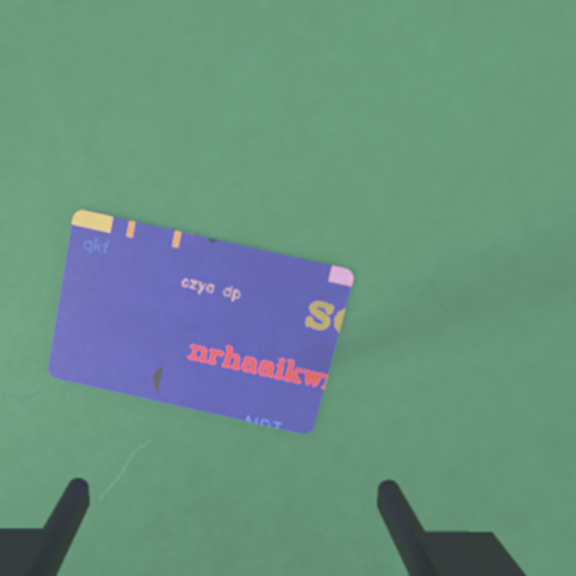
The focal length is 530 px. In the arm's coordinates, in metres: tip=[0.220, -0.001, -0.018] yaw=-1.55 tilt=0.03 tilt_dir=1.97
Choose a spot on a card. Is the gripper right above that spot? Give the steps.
Card: pixel (197, 322)
Where the gripper would land: (236, 425)
Error right in the picture ~ -0.012 m
Error up in the picture ~ 0.034 m
Picture right, in the arm's axes = (cos(yaw), sin(yaw)) = (cos(-1.55), sin(-1.55)) = (0.021, -1.000)
Picture up, in the arm's axes = (-sin(yaw), cos(yaw)) = (1.000, 0.021)
Move = error right * picture right + error up * picture up = -0.012 * (0.021, -1.000) + 0.034 * (1.000, 0.021) = (0.034, 0.013) m
Target = tip + move = (0.220, -0.001) + (0.034, 0.013) = (0.254, 0.012) m
Distance to move = sqrt(0.034**2 + 0.013**2) = 0.036 m
Lined up (within 0.02 m)? 0.036 >= 0.02, so no
